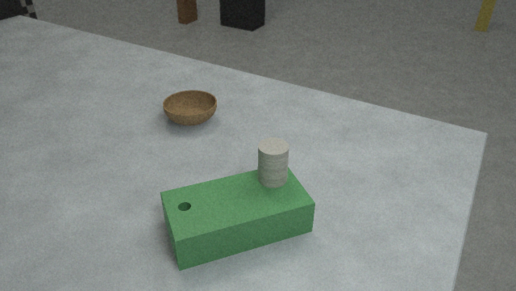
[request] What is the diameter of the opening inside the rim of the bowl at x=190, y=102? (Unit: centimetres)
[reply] Around 8 cm
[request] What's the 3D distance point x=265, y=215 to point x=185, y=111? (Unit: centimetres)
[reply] Around 30 cm
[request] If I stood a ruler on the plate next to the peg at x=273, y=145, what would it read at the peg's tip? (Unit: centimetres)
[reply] Around 4 cm
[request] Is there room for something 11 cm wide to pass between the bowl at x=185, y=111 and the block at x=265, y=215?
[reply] Yes
